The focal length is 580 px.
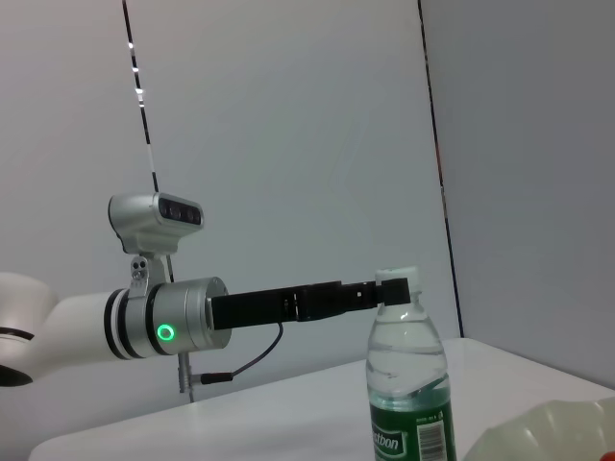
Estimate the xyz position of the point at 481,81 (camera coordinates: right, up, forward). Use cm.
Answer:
(21.4, 19.2, 74.6)

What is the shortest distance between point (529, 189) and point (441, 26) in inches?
10.71

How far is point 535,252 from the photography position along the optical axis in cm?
70.6

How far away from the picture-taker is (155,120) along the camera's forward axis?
76.5cm

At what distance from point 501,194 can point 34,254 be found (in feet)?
1.947

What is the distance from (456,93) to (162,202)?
49.4 cm

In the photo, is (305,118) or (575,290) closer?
(575,290)

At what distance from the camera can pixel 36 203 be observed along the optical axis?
0.731m

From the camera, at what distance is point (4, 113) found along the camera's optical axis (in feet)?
2.355

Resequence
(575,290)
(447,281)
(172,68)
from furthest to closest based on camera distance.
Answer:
1. (447,281)
2. (172,68)
3. (575,290)

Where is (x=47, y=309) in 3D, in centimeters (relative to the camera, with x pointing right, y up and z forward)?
(-22.0, -6.5, 48.6)

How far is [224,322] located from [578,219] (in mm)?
408

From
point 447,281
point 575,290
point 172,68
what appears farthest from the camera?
point 447,281

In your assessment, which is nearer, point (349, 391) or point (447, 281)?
point (349, 391)

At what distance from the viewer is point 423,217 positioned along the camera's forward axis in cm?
87.0

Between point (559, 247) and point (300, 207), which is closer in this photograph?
point (559, 247)

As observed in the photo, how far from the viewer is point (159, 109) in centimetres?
76.6

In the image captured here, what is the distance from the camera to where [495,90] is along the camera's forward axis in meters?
0.725

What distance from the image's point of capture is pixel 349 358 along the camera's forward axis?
84.4cm

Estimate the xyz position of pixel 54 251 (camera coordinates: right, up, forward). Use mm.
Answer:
(-327, -25, 740)

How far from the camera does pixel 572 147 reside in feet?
2.043

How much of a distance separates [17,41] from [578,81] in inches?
25.54

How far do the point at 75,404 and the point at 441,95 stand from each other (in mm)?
646
